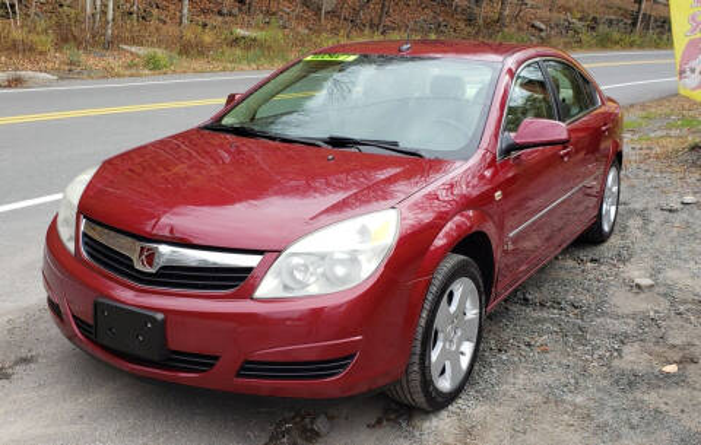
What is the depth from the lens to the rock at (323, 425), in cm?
315.2
